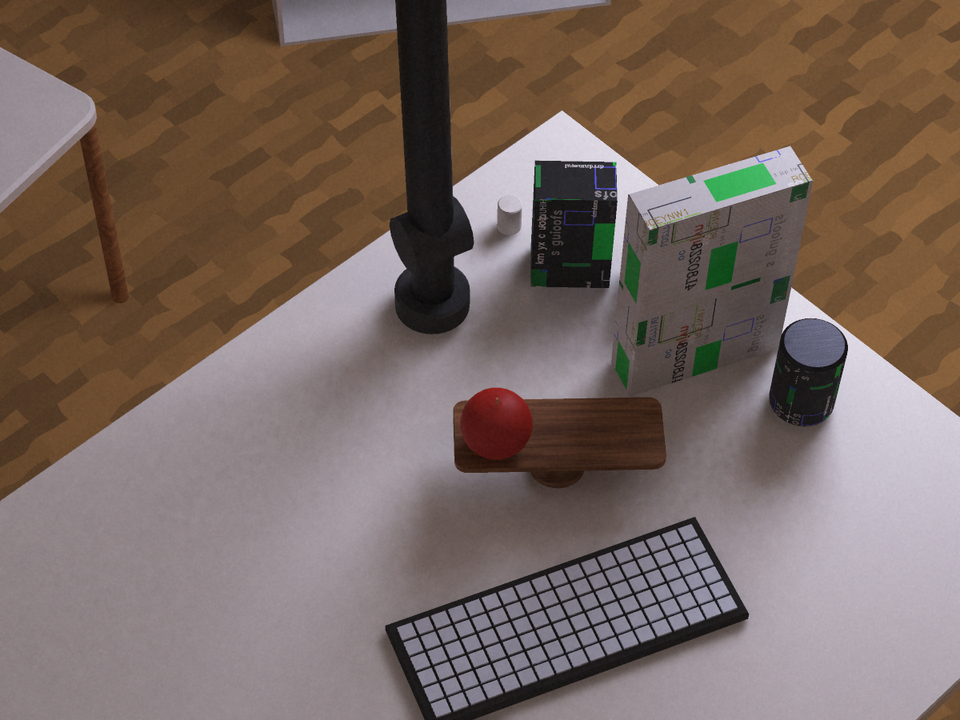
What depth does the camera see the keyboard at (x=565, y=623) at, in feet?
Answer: 7.3
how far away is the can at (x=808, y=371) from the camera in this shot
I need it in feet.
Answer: 7.6
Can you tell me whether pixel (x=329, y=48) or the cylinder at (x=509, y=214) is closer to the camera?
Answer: cylinder at (x=509, y=214)
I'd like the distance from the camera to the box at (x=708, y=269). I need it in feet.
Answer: 7.5
